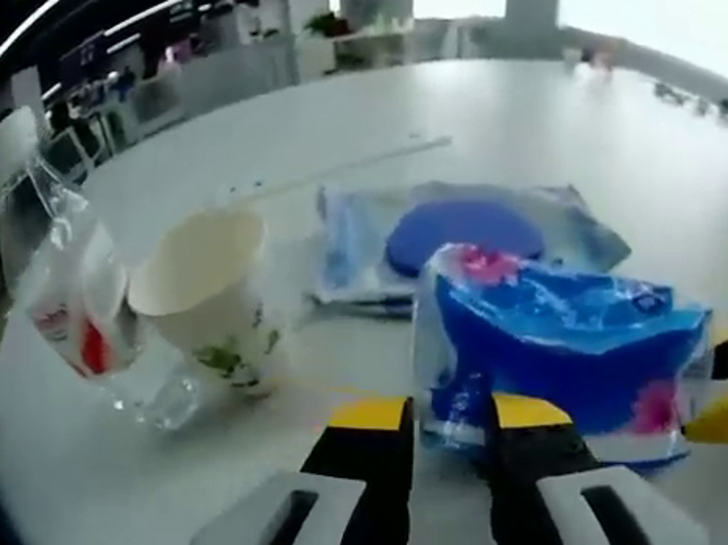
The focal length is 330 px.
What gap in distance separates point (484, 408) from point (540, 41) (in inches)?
114.43

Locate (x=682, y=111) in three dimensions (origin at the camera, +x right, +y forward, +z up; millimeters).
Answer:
(859, 514, 459)

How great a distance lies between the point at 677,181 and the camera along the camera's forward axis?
26.1 centimetres

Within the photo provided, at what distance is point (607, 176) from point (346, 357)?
1.077 feet

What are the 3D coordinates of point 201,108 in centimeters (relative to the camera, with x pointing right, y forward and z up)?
(-61.0, 97.3, 55.4)

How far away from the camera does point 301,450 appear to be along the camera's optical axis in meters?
0.145

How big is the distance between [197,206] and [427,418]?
342mm

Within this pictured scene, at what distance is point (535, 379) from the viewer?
11.0 cm

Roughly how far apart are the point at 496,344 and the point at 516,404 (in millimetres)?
29

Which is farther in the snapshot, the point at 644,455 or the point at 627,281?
the point at 627,281

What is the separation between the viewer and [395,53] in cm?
248.9

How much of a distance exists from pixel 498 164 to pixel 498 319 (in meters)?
0.255

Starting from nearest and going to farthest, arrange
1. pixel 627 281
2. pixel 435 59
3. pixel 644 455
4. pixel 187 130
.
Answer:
1. pixel 644 455
2. pixel 627 281
3. pixel 187 130
4. pixel 435 59

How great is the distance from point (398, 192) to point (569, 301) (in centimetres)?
16.4

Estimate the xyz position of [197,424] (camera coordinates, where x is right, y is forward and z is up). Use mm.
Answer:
(-101, 160, -86)

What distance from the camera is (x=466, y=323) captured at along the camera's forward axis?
0.118m

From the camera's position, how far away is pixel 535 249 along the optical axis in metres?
0.201

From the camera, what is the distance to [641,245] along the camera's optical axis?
7.85 inches

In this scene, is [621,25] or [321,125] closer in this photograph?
[321,125]

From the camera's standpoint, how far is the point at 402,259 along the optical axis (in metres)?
0.210

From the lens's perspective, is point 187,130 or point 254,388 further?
point 187,130

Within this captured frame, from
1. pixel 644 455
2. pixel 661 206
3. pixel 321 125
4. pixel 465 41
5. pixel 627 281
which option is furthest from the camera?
pixel 465 41

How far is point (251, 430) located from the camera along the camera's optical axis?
0.155m
